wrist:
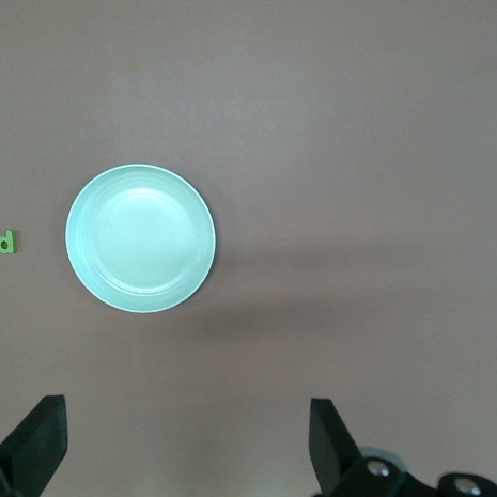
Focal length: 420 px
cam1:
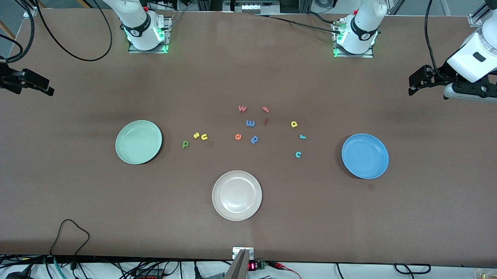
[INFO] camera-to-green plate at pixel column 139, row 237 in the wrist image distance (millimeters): 565
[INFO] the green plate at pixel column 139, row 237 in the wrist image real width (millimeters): 199
